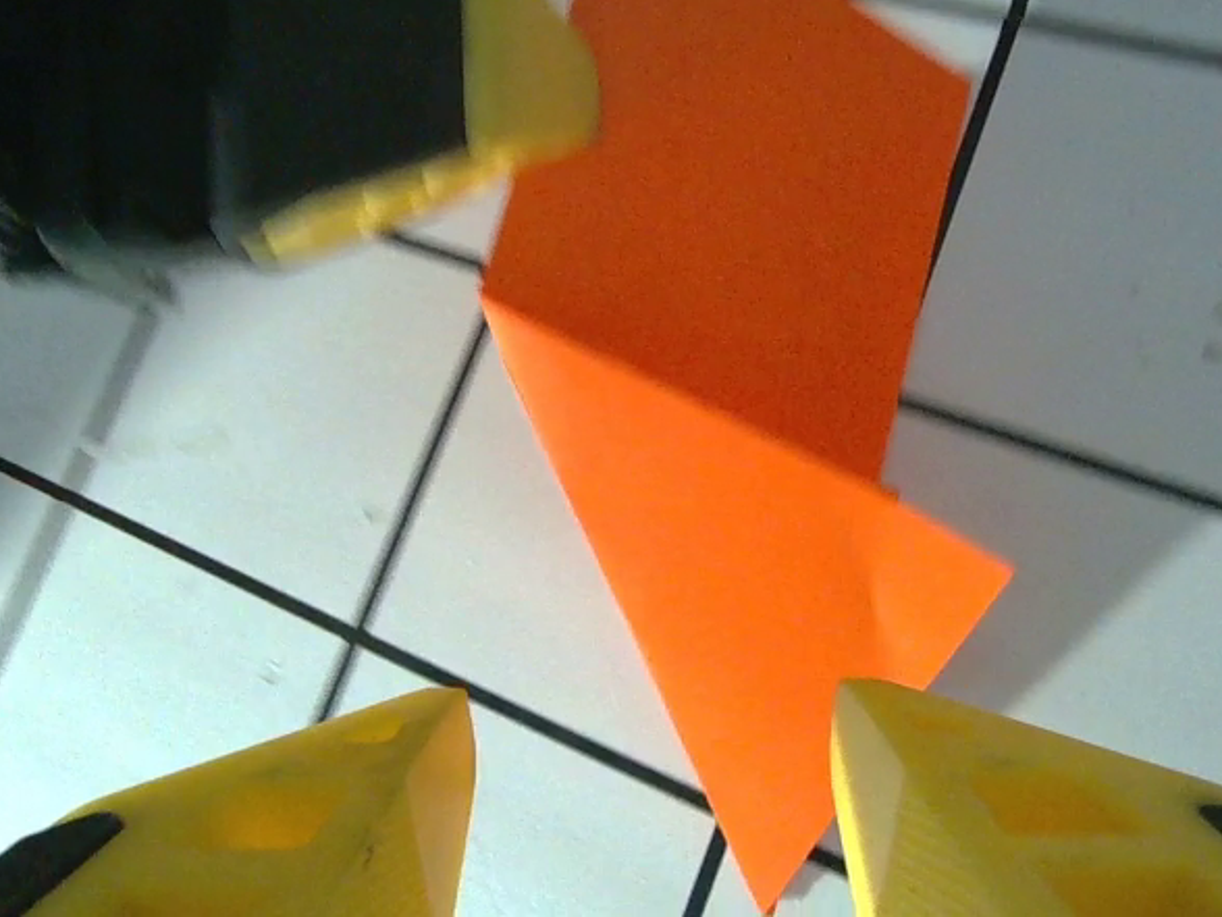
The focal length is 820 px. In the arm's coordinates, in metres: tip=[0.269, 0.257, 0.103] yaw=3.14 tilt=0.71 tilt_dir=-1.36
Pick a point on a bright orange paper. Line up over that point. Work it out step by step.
Bright orange paper: at (749, 579)
Where the gripper would land: (717, 677)
Gap right in the image ≈ 0.008 m
Gap up in the image ≈ 0.019 m
Image right, in the arm's axes = (cos(yaw), sin(yaw)) = (cos(3.14), sin(3.14)) = (-1.000, 0.002)
Image up, in the arm's axes = (-sin(yaw), cos(yaw)) = (-0.002, -1.000)
Move = gap right × image right + gap up × image up = 0.008 × (-1.000, 0.002) + 0.019 × (-0.002, -1.000) = (-0.008, -0.019) m
Goal = tip + move = (0.269, 0.257) + (-0.008, -0.019) = (0.261, 0.238) m
Length of the move = √((-0.008)² + (-0.019)²) = 0.021 m
Lined up before moving (within 0.02 m)? 0.021 ≥ 0.02, so no
